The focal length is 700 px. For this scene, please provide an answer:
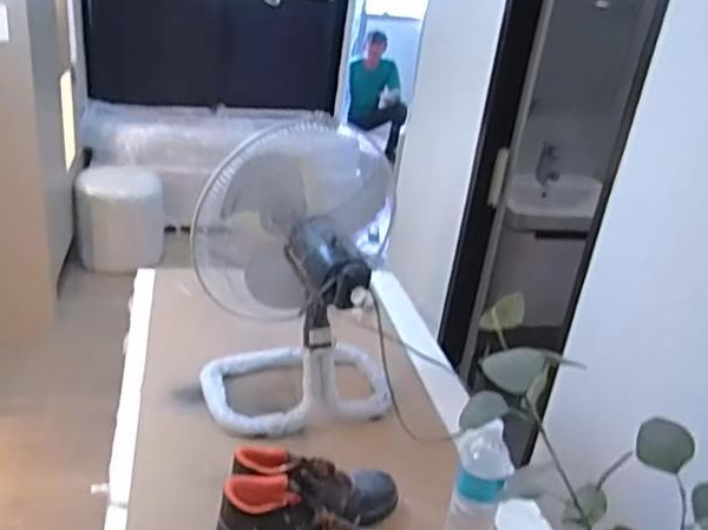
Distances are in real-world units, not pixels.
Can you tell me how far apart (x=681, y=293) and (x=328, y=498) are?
822 millimetres

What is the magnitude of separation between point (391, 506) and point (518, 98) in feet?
4.92

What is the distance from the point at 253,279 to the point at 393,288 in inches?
22.50

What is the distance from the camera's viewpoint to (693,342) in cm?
140.1

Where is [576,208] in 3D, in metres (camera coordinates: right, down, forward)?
(0.815, -0.206, 2.674)

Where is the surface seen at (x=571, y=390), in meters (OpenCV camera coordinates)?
(0.517, 0.300, 1.711)

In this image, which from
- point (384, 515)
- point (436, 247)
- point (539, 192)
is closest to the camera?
point (384, 515)

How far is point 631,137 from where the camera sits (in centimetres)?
155.3

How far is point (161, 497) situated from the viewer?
3.692ft

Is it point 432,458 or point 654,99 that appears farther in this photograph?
point 654,99

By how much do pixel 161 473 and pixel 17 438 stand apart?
4.667ft

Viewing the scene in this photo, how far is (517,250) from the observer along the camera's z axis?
258.2 centimetres

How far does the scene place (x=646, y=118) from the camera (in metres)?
1.52

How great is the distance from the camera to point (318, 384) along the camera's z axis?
1372mm

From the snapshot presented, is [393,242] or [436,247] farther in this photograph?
[393,242]

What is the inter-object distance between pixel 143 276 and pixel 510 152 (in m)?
1.22

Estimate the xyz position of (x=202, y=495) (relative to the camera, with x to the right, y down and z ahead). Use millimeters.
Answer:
(-255, 386, 1145)

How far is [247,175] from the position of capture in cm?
126.7

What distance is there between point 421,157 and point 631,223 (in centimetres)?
129.8

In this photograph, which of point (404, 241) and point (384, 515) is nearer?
point (384, 515)

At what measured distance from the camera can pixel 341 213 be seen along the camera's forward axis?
1.42 m

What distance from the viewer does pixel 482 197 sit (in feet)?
7.69

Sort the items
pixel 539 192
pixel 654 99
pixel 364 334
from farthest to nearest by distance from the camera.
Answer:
pixel 539 192, pixel 364 334, pixel 654 99
